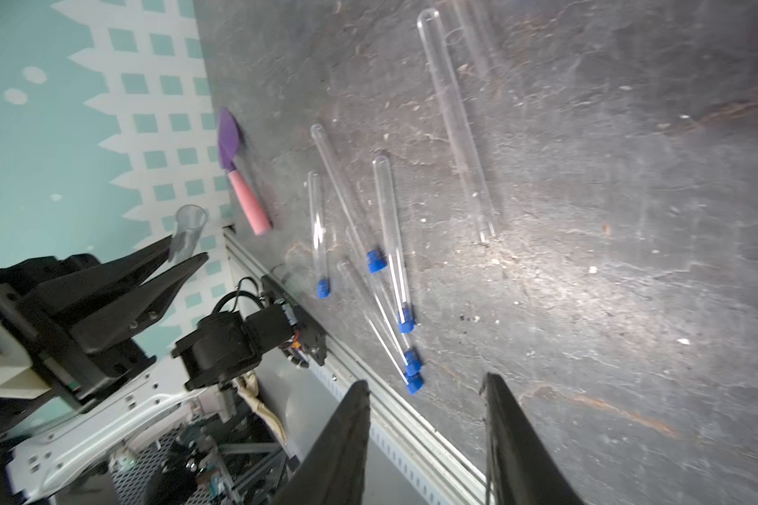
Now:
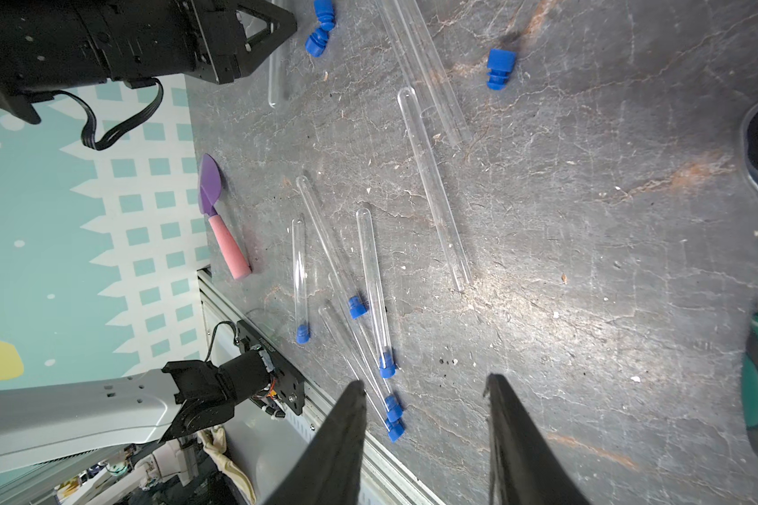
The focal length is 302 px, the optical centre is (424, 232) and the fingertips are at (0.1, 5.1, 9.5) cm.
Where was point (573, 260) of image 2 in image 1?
[619, 206]
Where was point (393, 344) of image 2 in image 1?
[412, 300]
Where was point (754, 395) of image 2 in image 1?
out of view
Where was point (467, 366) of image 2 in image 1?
[489, 323]
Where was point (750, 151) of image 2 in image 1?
out of view
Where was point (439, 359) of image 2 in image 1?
[459, 315]
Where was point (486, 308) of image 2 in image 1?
[513, 262]
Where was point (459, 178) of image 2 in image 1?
[487, 116]
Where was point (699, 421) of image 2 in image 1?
out of view
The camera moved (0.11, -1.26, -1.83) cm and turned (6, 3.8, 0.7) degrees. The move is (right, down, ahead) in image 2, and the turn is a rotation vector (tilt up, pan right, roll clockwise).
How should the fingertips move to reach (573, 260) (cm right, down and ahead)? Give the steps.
Match in image 1: (619, 206)
Lens distortion: small, but non-square pixels can throw off triangulation
Depth by eye ≈ 19.0 cm
Right of the camera ≈ 9.4 cm
Down from the camera ≈ 1.6 cm
Offset = (right, down, depth) − fingertips = (9.4, 1.6, 19.0) − (0.1, 5.1, 9.5) = (9.3, -3.5, 9.5) cm
Is that point where the fingertips would close? no
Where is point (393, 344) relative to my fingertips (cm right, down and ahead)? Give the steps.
Match in image 1: (412, 300)
Lens distortion: small
Corrected for the turn = (412, 300) rotated by (-6, -3.8, -0.7) degrees = (392, 335)
Parallax in y = 335 − 344 = -9 px, too small to triangulate
Depth by eye ≈ 31.1 cm
Right of the camera ≈ -3.2 cm
Down from the camera ≈ 10.7 cm
Offset = (right, down, depth) − fingertips = (-3.2, 10.7, 31.1) − (0.1, 5.1, 9.5) = (-3.3, 5.6, 21.6) cm
Is that point where the fingertips would close? no
